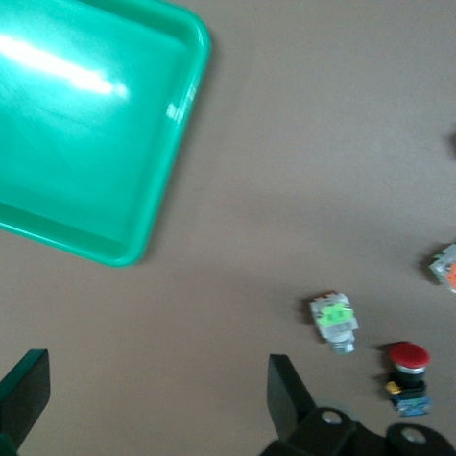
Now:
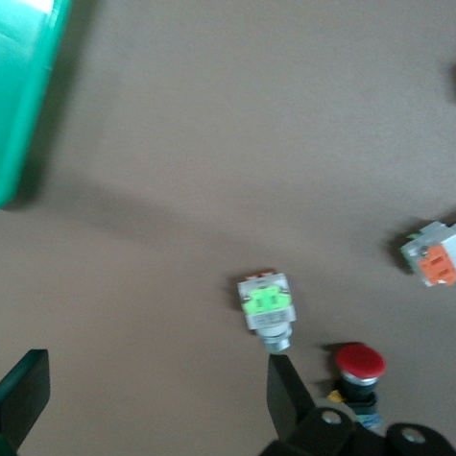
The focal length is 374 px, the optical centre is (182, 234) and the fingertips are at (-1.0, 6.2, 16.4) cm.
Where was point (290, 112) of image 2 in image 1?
[338, 177]
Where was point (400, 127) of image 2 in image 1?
[418, 180]
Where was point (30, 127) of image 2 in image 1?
[157, 204]
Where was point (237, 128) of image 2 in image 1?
[300, 191]
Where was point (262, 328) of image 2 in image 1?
[332, 336]
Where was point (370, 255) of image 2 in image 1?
[406, 273]
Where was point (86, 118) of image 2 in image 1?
[191, 191]
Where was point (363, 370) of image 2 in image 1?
[412, 362]
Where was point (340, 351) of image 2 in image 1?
[392, 349]
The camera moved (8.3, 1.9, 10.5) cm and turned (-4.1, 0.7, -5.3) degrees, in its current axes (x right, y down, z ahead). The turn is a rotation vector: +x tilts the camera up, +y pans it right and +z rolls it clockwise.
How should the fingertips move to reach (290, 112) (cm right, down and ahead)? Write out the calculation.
In image 1: (338, 177)
Lens distortion: small
Without the rotation = (338, 177) rotated by (4.1, -0.7, 5.3) degrees = (340, 164)
Disparity in y = 164 - 112 = 52 px
Pixels from centre = 164 - 234 = -70 px
Depth = (focal length * move down - pixels from centre * move ahead) / disparity = (374 * 1.9 - (-70) * 10.5) / 52 = (710.6 - (-735)) / 52 = 1445.6 / 52 = 27.8 cm
Right of the camera = (x - centre x) * depth / focal length = (290 - 182) * 27.8 / 374 = 8.0 cm
Down from the camera = (y - centre y) * depth / focal length = (112 - 234) * 27.8 / 374 = -9.1 cm
From the fingertips = (right, down, depth) - fingertips = (8.0, -9.1, 27.8) - (-1.0, 6.2, 16.4) = (9.0, -15.3, 11.4) cm
Between the fingers? no
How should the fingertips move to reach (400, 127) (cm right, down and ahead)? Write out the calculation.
In image 1: (418, 180)
Lens distortion: small
Without the rotation = (418, 180) rotated by (4.1, -0.7, 5.3) degrees = (419, 175)
Disparity in y = 175 - 127 = 48 px
Pixels from centre = 175 - 234 = -59 px
Depth = (focal length * move down - pixels from centre * move ahead) / disparity = (374 * 1.9 - (-59) * 10.5) / 48 = (710.6 - (-619.5)) / 48 = 1330.1 / 48 = 27.7 cm
Right of the camera ≈ 16.4 cm
Down from the camera ≈ -8.1 cm
From the fingertips = (right, down, depth) - fingertips = (16.4, -8.1, 27.7) - (-1.0, 6.2, 16.4) = (17.4, -14.3, 11.3) cm
Between the fingers? no
